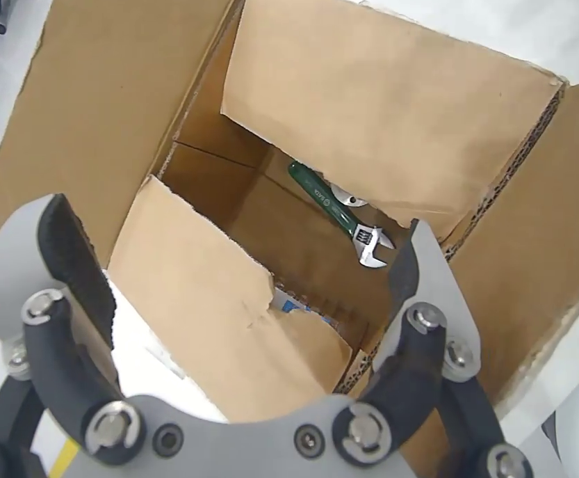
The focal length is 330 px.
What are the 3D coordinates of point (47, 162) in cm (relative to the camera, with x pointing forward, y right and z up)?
(25.7, -21.1, 6.5)

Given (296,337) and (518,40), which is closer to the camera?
(296,337)

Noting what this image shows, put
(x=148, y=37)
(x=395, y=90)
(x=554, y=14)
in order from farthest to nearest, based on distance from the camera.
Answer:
(x=554, y=14) → (x=148, y=37) → (x=395, y=90)

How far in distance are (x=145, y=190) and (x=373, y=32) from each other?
0.748 feet

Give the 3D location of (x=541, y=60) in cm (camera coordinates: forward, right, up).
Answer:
(31.2, 23.6, 16.6)

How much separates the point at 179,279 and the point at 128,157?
0.412ft

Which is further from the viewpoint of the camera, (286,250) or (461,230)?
(286,250)

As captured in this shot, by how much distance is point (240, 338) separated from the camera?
0.828 ft

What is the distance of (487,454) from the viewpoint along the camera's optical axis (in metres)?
0.075

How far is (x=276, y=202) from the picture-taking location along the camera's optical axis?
1.375 feet

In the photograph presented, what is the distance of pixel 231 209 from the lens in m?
0.436

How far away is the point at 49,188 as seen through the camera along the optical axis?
26.7cm

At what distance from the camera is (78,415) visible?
2.42 inches

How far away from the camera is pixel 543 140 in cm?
18.1

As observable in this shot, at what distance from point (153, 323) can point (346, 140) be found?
0.227m

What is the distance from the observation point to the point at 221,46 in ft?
0.927

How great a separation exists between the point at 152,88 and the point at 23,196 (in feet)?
0.493

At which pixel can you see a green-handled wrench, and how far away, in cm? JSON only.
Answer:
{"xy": [340, 223], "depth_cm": 38.5}
